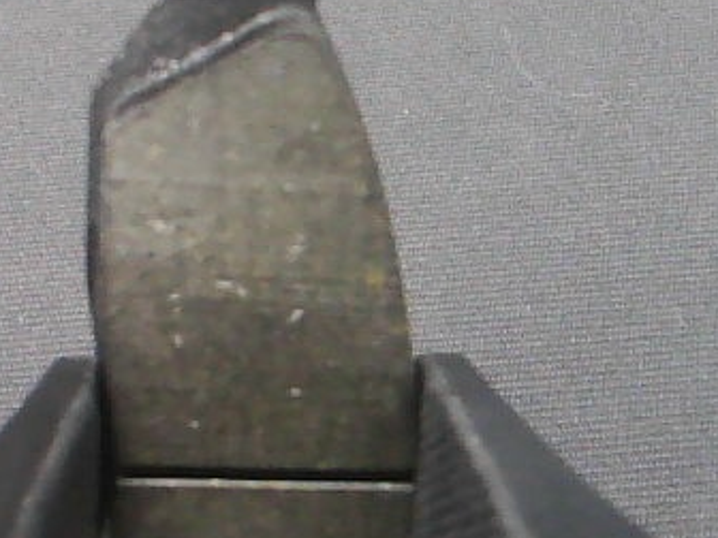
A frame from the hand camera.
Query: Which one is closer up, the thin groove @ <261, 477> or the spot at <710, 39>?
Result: the thin groove @ <261, 477>
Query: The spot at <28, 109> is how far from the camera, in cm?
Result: 36.0 cm
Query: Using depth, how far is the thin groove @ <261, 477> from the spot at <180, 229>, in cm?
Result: 2.8 cm
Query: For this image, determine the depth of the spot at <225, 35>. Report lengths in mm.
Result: 114 mm
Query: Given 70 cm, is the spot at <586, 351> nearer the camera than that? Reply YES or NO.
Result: YES
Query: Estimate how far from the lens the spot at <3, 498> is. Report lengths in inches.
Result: 3.4 in
